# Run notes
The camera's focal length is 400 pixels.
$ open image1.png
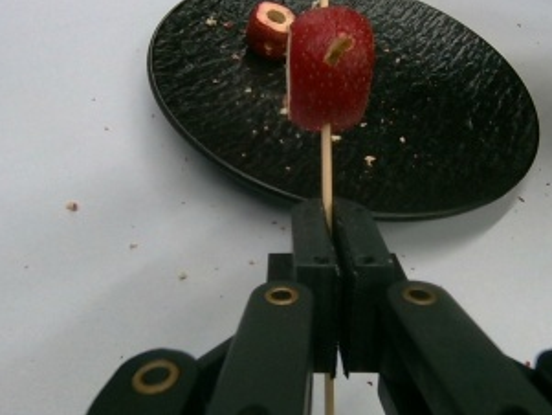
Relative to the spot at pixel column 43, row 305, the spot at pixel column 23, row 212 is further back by 0.9 inches.
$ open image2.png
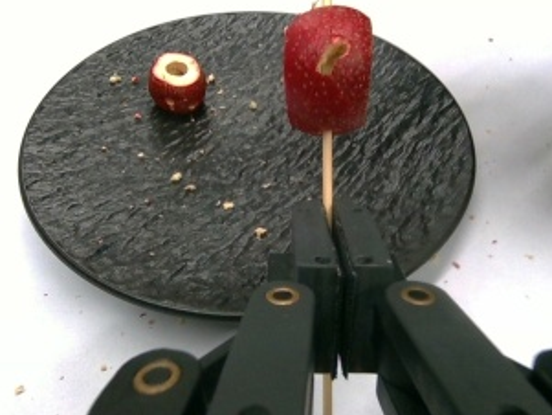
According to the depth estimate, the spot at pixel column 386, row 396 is 2.9 inches from the camera.
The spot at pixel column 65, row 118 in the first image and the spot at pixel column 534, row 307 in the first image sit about 9.0 inches from each other.
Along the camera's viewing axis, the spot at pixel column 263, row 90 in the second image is 8.9 inches out.
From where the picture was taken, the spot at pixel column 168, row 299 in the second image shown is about 5.2 inches away.
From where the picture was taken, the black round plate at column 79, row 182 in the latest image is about 6.7 inches away.
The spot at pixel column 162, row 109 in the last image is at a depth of 8.4 inches.
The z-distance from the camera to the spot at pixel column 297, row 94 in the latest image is 3.8 inches.
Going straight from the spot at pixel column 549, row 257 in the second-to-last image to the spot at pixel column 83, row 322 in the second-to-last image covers 7.8 inches.
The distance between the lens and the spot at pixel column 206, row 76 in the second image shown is 9.2 inches.
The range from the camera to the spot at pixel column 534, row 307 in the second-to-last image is 6.4 inches.
